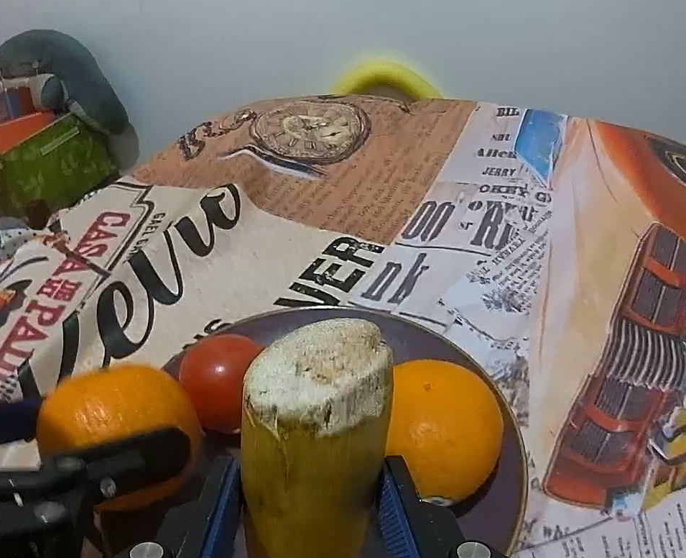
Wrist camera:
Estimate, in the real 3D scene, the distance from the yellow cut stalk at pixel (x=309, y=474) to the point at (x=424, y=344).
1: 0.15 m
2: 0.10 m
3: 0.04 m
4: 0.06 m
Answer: 1
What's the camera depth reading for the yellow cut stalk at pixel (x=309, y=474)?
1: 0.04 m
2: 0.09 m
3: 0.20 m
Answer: 2
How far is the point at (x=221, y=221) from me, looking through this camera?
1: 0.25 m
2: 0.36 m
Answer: 2
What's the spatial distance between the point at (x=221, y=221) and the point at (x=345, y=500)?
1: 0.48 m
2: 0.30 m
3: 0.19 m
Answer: 2
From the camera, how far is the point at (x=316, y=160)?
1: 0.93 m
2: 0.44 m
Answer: 2
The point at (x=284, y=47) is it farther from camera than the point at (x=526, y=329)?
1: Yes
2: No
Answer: 1
